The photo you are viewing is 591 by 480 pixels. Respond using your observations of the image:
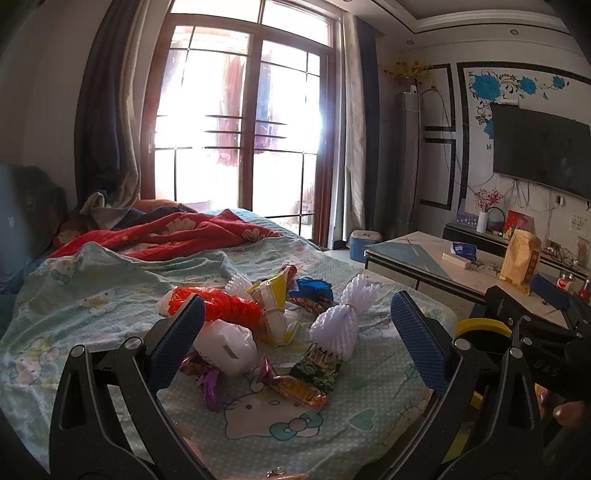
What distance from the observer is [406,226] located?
89.73 inches

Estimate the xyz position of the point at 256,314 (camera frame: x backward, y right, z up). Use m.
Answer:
(-0.273, -0.049, -0.099)

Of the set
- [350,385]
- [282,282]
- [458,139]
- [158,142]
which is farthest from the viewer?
[458,139]

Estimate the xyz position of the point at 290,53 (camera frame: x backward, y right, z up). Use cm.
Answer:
(-166.7, -4.8, 174.7)

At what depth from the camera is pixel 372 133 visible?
2.018m

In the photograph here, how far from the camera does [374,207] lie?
2.257m

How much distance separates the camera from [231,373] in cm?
18.7

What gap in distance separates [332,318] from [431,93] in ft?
9.541

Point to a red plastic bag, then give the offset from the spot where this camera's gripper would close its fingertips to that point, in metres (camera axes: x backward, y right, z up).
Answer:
[222,307], offset (-0.092, -0.077, -0.040)

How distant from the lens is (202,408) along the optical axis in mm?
163

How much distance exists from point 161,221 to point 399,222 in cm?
229.4

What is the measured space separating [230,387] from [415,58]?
3.280m

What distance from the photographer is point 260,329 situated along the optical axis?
0.276 metres

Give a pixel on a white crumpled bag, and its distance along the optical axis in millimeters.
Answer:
[229, 345], 183 millimeters

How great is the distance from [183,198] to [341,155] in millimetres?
1453

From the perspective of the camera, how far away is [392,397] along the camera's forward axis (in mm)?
185

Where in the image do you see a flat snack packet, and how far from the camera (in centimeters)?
(307, 377), 20.7 centimeters

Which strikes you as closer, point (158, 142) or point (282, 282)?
point (282, 282)

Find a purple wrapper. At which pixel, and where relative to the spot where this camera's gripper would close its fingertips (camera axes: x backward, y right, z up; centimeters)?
(207, 377), offset (-4.4, -8.4, -10.0)

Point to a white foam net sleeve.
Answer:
(342, 325)

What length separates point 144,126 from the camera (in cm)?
120.3

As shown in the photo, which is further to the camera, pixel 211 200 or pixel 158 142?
pixel 211 200
